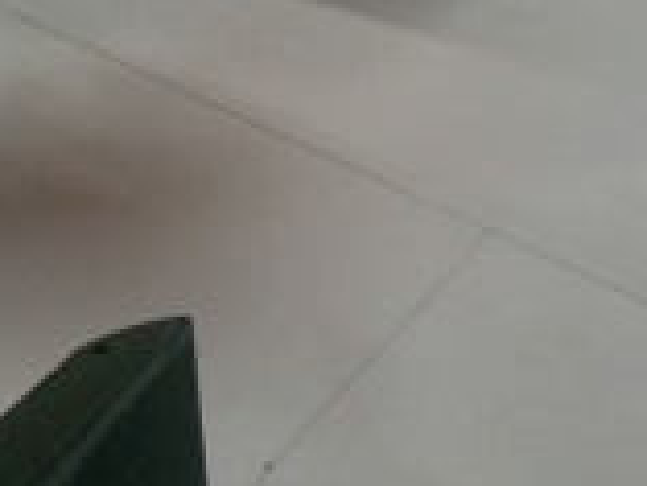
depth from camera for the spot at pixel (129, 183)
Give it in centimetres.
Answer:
The camera is 22.4 centimetres from the spot at pixel (129, 183).
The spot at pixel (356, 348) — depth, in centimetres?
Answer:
About 17.3 centimetres.
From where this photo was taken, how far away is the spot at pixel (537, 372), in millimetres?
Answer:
Estimated at 158 millimetres.
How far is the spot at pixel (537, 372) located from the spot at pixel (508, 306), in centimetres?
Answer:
It's about 1.7 centimetres.
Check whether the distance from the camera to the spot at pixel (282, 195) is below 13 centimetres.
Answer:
no
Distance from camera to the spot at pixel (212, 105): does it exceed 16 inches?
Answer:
no
